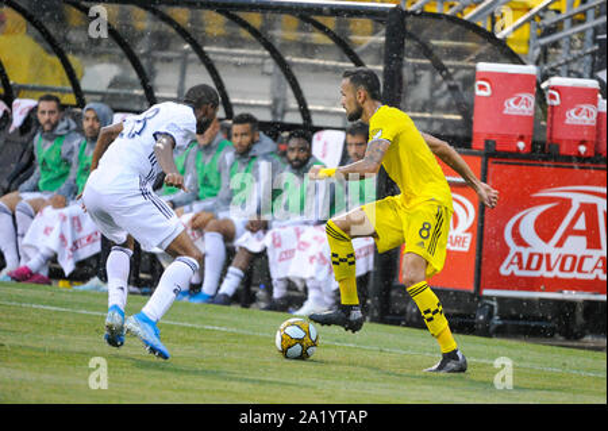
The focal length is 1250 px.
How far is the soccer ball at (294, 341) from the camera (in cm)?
799.2
